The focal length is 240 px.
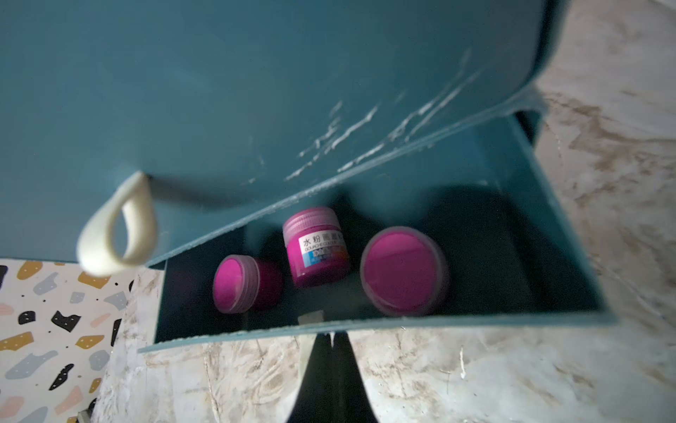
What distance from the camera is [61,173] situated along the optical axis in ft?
0.184

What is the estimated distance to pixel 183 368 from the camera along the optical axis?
1.104 ft

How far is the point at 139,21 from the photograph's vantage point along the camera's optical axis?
0.032 meters

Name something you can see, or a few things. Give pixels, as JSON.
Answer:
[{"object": "open drawer", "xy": [512, 226]}]

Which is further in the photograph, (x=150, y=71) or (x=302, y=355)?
(x=302, y=355)

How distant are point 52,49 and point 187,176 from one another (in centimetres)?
3.2

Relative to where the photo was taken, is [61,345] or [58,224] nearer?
[58,224]

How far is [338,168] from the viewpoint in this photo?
6.6cm

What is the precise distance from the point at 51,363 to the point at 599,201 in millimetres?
831

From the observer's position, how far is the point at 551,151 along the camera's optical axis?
16.9cm

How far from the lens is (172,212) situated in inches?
3.12

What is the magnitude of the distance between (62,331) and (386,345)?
656mm

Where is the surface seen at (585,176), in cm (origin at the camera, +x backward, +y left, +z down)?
(-15.5, -16.6, -2.0)

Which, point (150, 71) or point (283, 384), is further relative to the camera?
point (283, 384)

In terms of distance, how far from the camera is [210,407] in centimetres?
28.8

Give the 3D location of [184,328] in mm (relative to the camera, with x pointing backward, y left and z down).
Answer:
(-144, 90, 67)

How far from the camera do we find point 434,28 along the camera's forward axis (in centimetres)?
3.7

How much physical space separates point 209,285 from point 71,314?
57.0 centimetres
